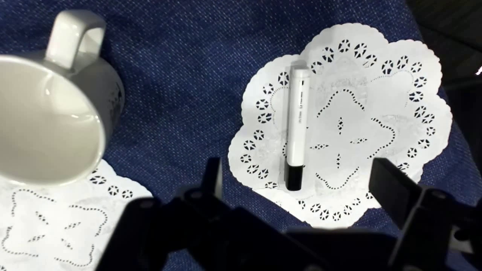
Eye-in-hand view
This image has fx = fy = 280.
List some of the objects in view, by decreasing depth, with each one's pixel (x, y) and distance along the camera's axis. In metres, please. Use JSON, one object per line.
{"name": "white paper doily", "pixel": [69, 227], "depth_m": 0.329}
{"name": "white paper doily", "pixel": [371, 96], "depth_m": 0.306}
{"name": "white marker", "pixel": [299, 79], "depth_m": 0.282}
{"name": "white mug", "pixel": [61, 105], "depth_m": 0.252}

